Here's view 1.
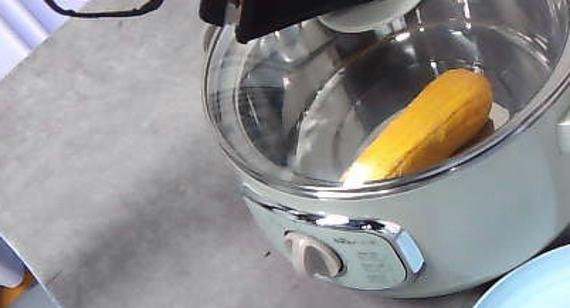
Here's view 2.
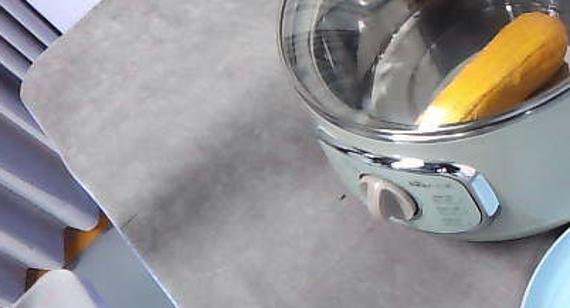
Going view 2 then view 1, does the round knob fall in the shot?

Yes

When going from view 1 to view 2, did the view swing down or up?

Down

